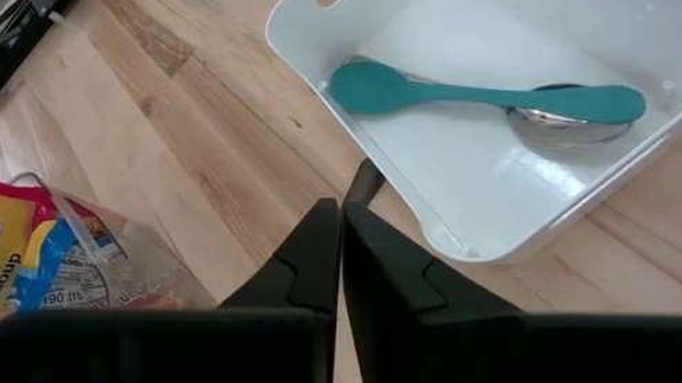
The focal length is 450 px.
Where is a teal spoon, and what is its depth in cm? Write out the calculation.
Pixel: (467, 95)
Opposite edges: (329, 86), (643, 99)
Size in pixels = sqrt((643 - 329)^2 + (99 - 86)^2) = 314 px
Real size: about 17.7 cm
Distance from the camera = focal length * real size / size in pixels = 450 * 17.7 / 314 = 25.4 cm
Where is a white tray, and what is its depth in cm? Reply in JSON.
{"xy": [452, 29], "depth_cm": 30.6}
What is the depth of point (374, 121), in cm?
30.9
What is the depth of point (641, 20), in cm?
20.2
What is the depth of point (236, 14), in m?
0.428
